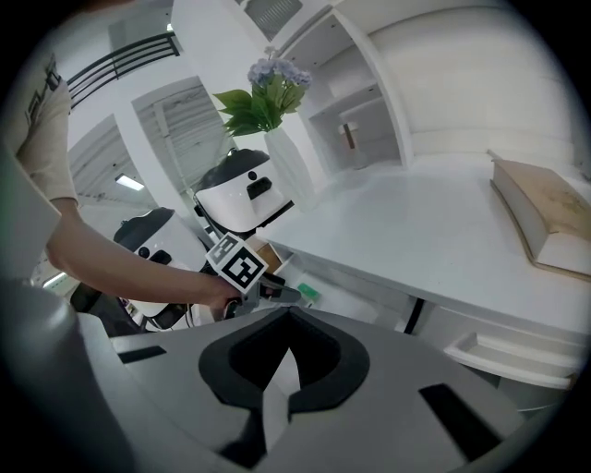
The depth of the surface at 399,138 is 26.0 cm.
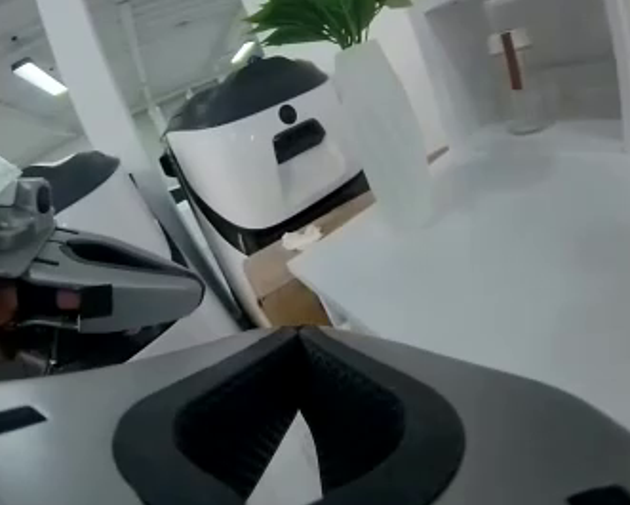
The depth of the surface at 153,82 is 320.3 cm.
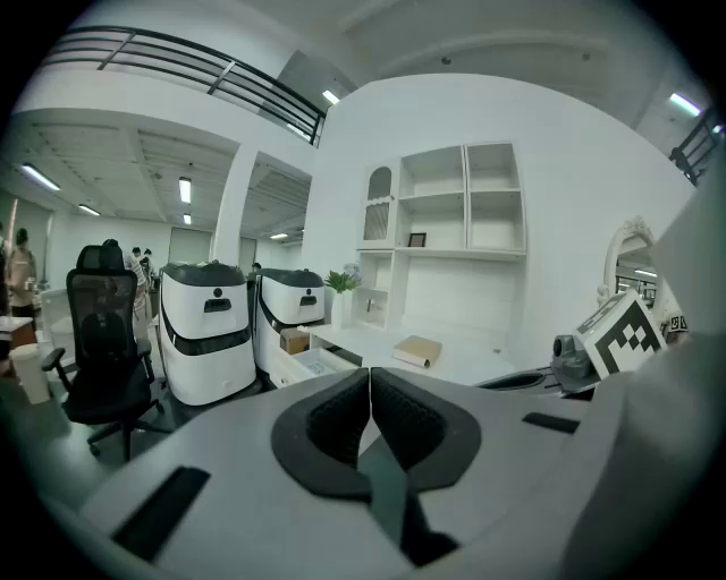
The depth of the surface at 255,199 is 320.4 cm.
